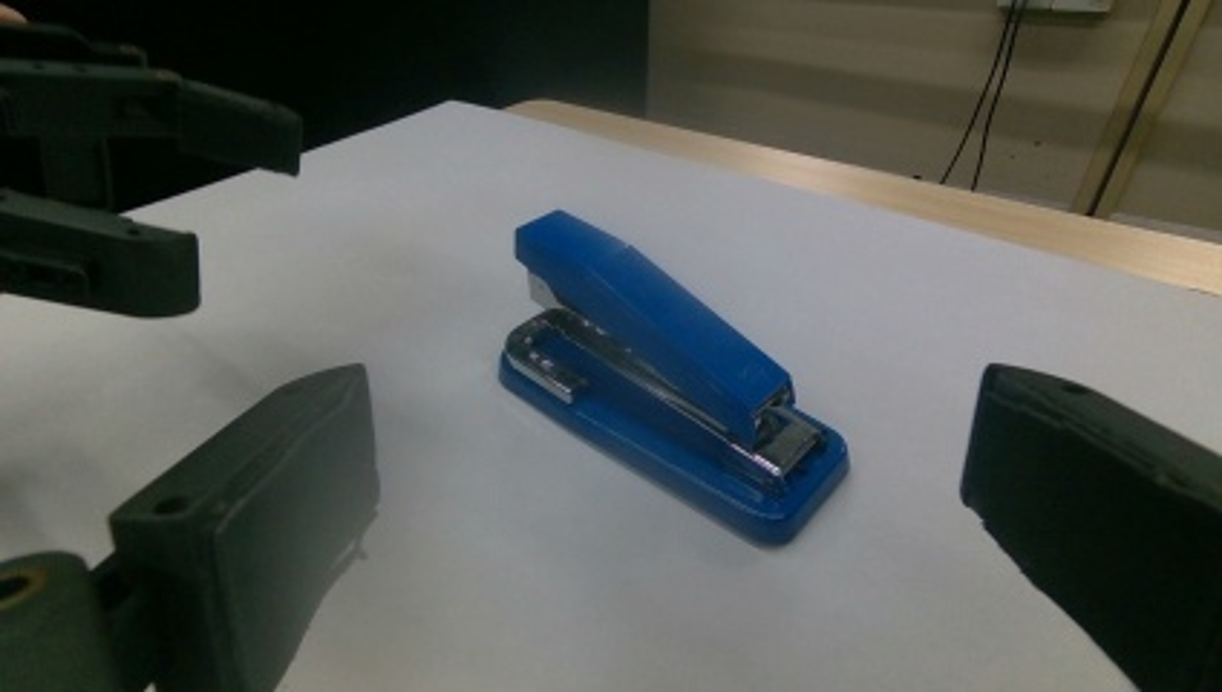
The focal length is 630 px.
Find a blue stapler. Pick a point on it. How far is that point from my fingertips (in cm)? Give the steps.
Where the fingertips would meet: at (659, 381), depth ≈ 11.2 cm
Blue stapler: at (626, 361), depth ≈ 22.1 cm
Forward = object depth - fingertip depth = 22.1 - 11.2 = 10.9 cm
Right of the fingertips ≈ -0.3 cm
Down from the fingertips ≈ -0.1 cm
Straight-line distance = sqrt(forward^2 + right^2 + down^2) = sqrt(10.9^2 + (-0.3)^2 + (-0.1)^2) = 10.9 cm
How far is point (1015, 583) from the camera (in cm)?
17.3
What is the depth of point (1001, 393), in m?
0.082
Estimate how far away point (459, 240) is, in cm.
35.4
